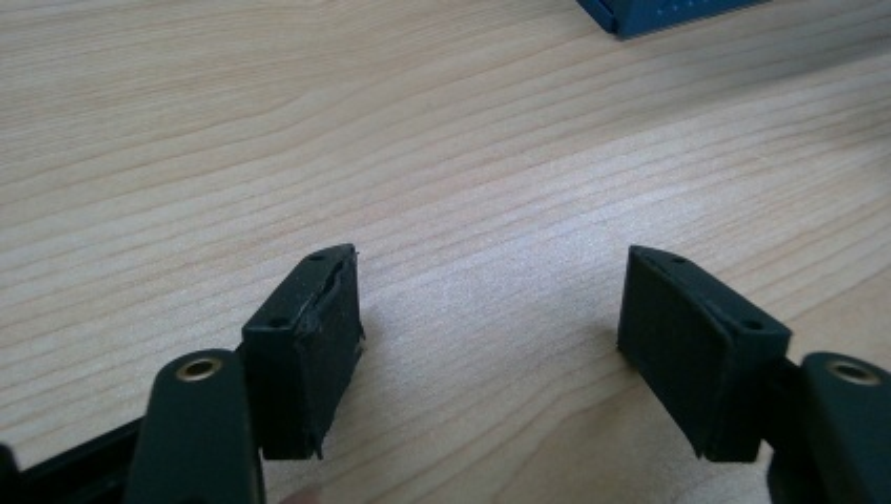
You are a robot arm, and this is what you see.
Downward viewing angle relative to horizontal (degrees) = 60
